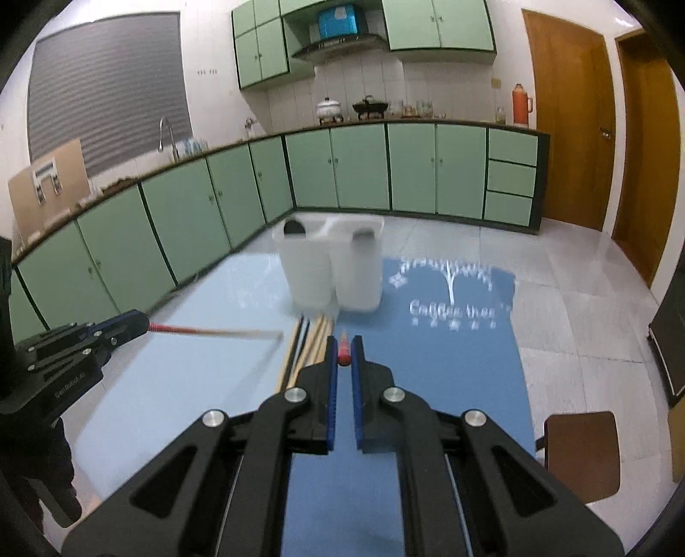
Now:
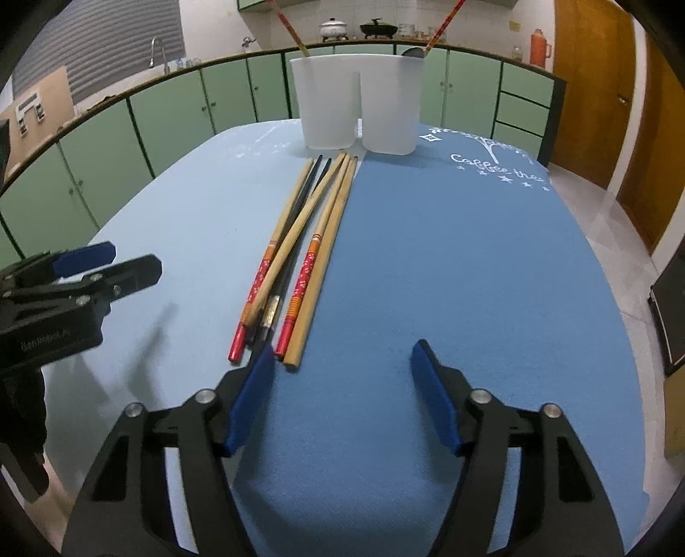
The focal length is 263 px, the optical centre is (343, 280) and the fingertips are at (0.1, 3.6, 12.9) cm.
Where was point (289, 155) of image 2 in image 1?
[281, 312]
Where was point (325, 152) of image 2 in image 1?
[307, 311]
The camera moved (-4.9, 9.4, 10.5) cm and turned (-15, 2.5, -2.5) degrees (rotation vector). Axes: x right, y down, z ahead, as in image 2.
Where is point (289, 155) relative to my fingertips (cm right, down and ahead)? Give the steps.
Same point in image 1: (281, 312)
Lens distortion: too large to triangulate
Depth by eye ≈ 29.3 cm
Right of the camera ≈ -6.6 cm
Down from the camera ≈ -15.4 cm
From the fingertips = (right, down, depth) - fingertips = (-6.6, -15.4, 29.3) - (0.1, 3.6, 12.9) = (-6.7, -19.0, 16.4) cm
Between the fingers? no
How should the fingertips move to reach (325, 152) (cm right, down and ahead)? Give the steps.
Same point in image 1: (307, 311)
Lens distortion: too large to triangulate
Depth by eye ≈ 29.1 cm
Right of the camera ≈ -2.2 cm
Down from the camera ≈ -15.4 cm
From the fingertips = (right, down, depth) - fingertips = (-2.2, -15.4, 29.1) - (0.1, 3.6, 12.9) = (-2.3, -19.0, 16.2) cm
Between the fingers? no
